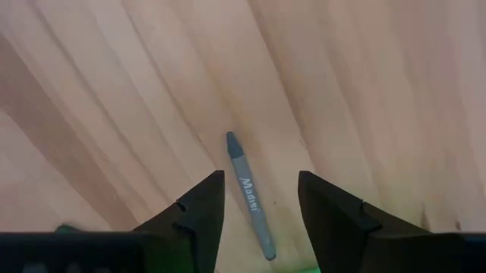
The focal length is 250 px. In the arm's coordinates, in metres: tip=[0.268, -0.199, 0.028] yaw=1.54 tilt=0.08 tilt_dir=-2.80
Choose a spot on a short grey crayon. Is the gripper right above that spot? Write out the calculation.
Short grey crayon: pixel (250, 196)
Spot straight below the gripper: (260, 154)
Offset right in the image ≈ -0.006 m
Offset up in the image ≈ -0.025 m
Image right, in the arm's axes = (cos(yaw), sin(yaw)) = (cos(1.54), sin(1.54)) = (0.031, 1.000)
Image up, in the arm's axes = (-sin(yaw), cos(yaw)) = (-1.000, 0.031)
Move = offset right × image right + offset up × image up = -0.006 × (0.031, 1.000) + (-0.025) × (-1.000, 0.031) = (0.025, -0.007) m
Goal = tip + move = (0.268, -0.199) + (0.025, -0.007) = (0.293, -0.206) m
Length of the move = √(0.025² + (-0.007)²) = 0.026 m
Lined up (within 0.02 m)? 0.026 ≥ 0.02, so no
